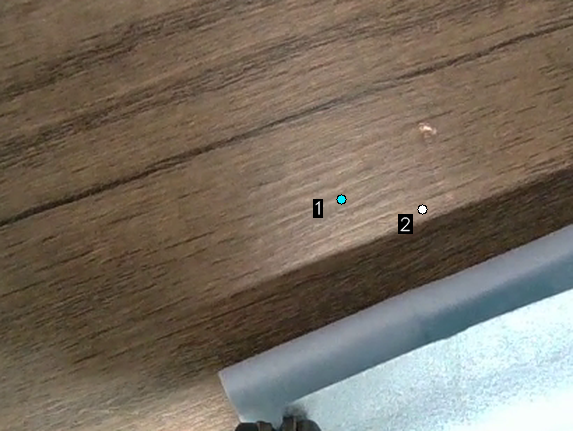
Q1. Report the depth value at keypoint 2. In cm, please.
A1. 11.3 cm

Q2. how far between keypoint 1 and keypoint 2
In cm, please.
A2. 1.8 cm

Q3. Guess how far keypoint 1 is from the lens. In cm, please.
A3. 10.9 cm

